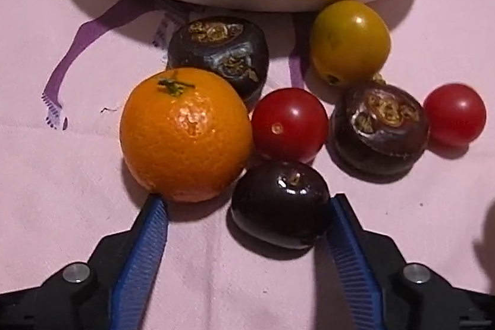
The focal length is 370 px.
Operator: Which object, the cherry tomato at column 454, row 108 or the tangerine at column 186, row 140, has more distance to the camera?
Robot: cherry tomato
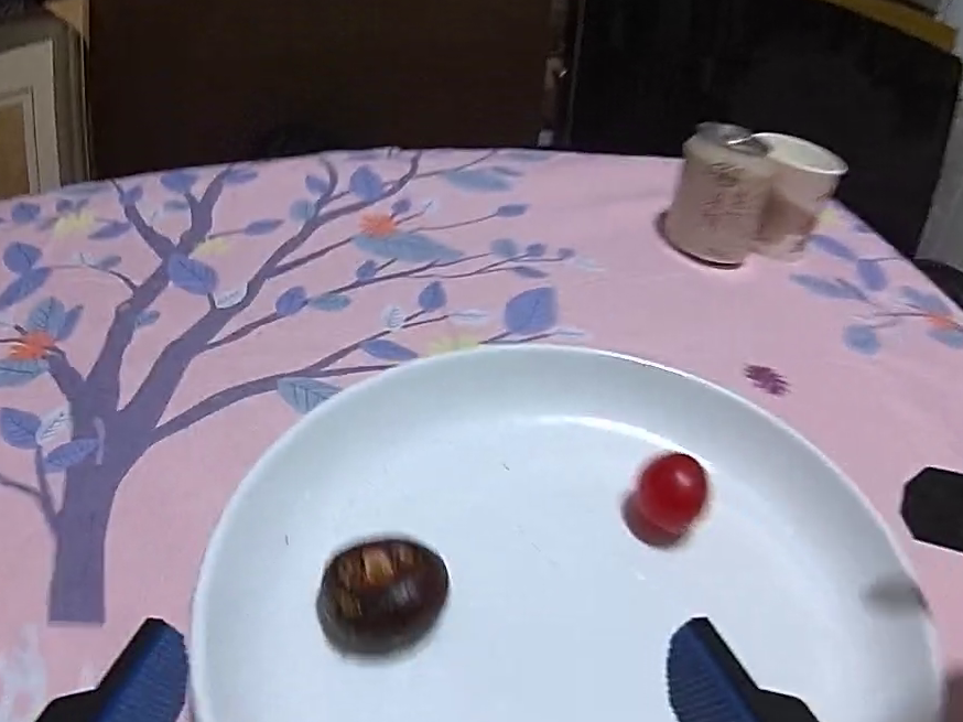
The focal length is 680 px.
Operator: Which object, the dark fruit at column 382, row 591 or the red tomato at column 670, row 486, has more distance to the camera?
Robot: red tomato
